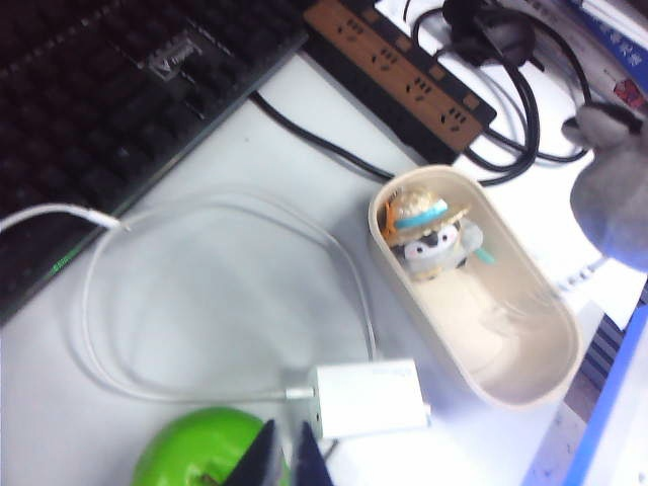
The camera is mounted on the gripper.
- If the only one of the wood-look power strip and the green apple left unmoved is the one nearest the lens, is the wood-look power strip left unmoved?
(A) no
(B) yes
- A
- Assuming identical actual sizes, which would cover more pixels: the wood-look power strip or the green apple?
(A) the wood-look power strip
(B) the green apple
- B
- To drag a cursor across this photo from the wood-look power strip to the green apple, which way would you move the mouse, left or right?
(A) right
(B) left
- B
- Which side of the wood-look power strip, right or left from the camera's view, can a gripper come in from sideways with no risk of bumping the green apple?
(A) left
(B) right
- B
